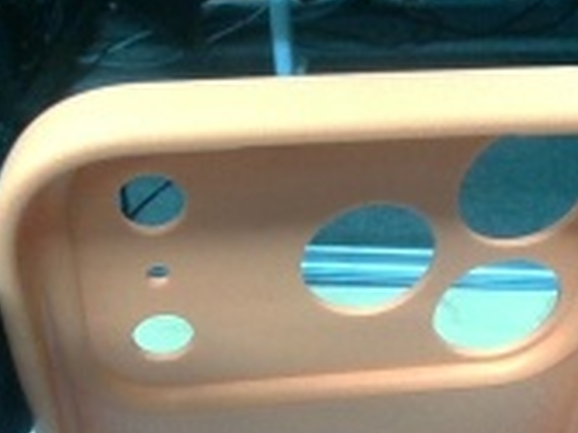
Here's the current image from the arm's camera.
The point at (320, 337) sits 8.9 cm from the camera.
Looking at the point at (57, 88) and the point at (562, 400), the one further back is the point at (57, 88).
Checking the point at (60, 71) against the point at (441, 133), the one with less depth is the point at (441, 133).
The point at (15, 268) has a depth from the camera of 7.3 cm.
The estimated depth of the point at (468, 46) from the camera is 179.4 cm.
